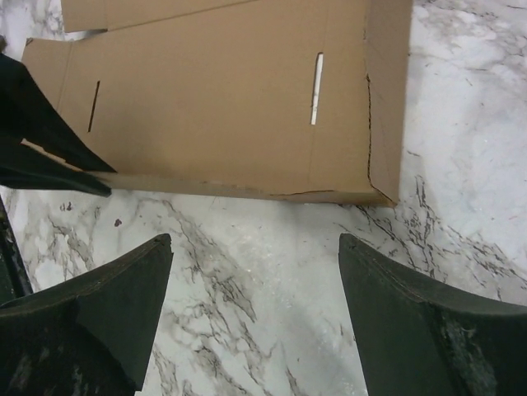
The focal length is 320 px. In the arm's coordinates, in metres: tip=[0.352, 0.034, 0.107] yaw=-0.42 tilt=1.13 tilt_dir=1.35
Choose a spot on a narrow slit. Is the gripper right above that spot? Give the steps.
Narrow slit: pixel (94, 103)
Going straight down, the gripper lands at: (309, 252)
Gap right in the image ~ -0.234 m
Gap up in the image ~ 0.169 m
Image right, in the arm's axes = (cos(yaw), sin(yaw)) = (cos(-0.42), sin(-0.42)) = (0.913, -0.408)
Image up, in the arm's axes = (-sin(yaw), cos(yaw)) = (0.408, 0.913)
Move = gap right * image right + gap up * image up = -0.234 * (0.913, -0.408) + 0.169 * (0.408, 0.913) = (-0.145, 0.250) m
Target = tip + move = (0.352, 0.034) + (-0.145, 0.250) = (0.207, 0.284) m
Length of the move = sqrt((-0.145)**2 + 0.250**2) = 0.289 m
Lined up (within 0.02 m)? 0.289 >= 0.02, so no
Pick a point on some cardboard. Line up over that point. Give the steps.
Cardboard: pixel (191, 95)
Going straight down, the gripper lands at: (309, 252)
Gap right in the image ~ -0.104 m
Gap up in the image ~ 0.146 m
Image right, in the arm's axes = (cos(yaw), sin(yaw)) = (cos(-0.42), sin(-0.42)) = (0.913, -0.408)
Image up, in the arm's axes = (-sin(yaw), cos(yaw)) = (0.408, 0.913)
Move = gap right * image right + gap up * image up = -0.104 * (0.913, -0.408) + 0.146 * (0.408, 0.913) = (-0.035, 0.176) m
Target = tip + move = (0.352, 0.034) + (-0.035, 0.176) = (0.317, 0.210) m
Length of the move = sqrt((-0.035)**2 + 0.176**2) = 0.179 m
Lined up already (within 0.02 m)? 0.179 >= 0.02, so no
